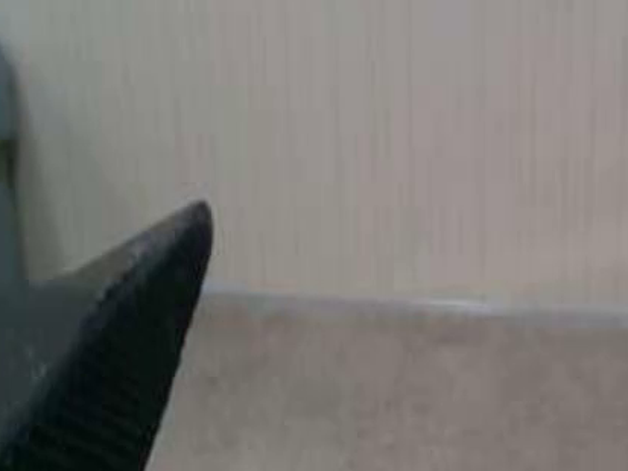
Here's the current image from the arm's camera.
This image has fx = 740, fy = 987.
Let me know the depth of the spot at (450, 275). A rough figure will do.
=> 101 centimeters.
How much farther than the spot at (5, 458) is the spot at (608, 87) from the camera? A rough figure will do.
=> 80 centimeters.
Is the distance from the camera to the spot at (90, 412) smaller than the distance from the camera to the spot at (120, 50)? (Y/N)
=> Y.
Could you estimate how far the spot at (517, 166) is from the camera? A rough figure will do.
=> 94 centimeters.
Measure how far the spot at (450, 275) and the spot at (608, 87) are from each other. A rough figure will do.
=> 29 centimeters.
